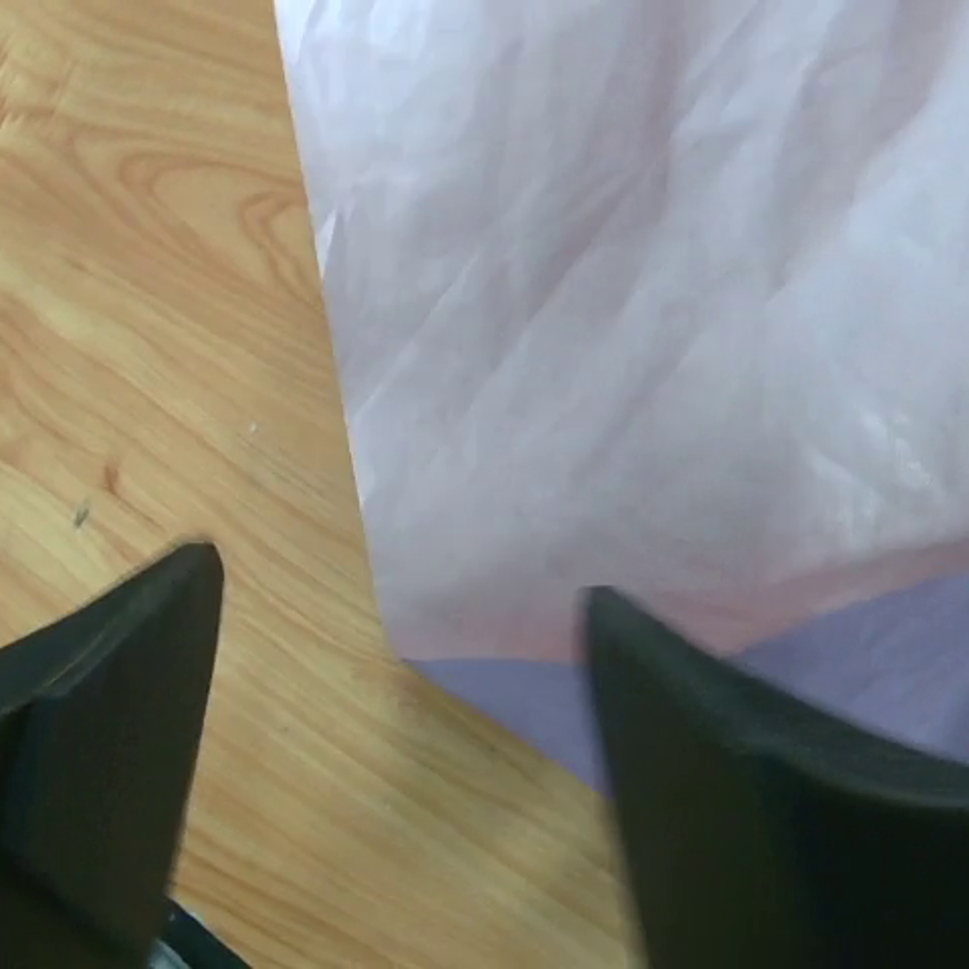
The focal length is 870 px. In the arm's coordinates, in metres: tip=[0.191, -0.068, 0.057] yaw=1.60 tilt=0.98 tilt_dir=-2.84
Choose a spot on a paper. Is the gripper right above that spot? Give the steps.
Paper: at (818, 342)
Going straight down, the gripper lands at: (469, 590)
Error right in the picture ~ 0.068 m
Error up in the picture ~ 0.050 m
Picture right, in the arm's axes = (cos(yaw), sin(yaw)) = (cos(1.60), sin(1.60)) = (-0.029, 1.000)
Picture up, in the arm's axes = (-sin(yaw), cos(yaw)) = (-1.000, -0.029)
Move = error right * picture right + error up * picture up = 0.068 * (-0.029, 1.000) + 0.050 * (-1.000, -0.029) = (-0.052, 0.067) m
Goal = tip + move = (0.191, -0.068) + (-0.052, 0.067) = (0.139, -0.001) m
Distance to move = sqrt((-0.052)**2 + 0.067**2) = 0.085 m
Lined up (within 0.02 m)? 0.085 >= 0.02, so no
